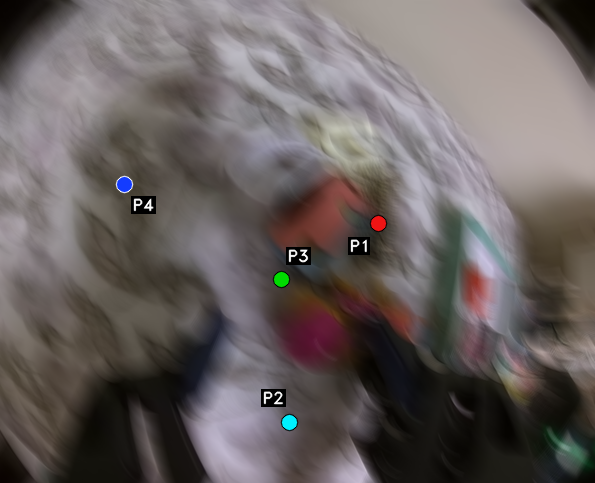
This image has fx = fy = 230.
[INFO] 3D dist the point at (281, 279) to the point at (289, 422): 4.2 inches.
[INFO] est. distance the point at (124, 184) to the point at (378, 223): 6.9 inches.
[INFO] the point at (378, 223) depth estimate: 6.1 inches.
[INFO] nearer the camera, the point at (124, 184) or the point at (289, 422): The point at (124, 184).
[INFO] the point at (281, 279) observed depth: 5.6 inches.
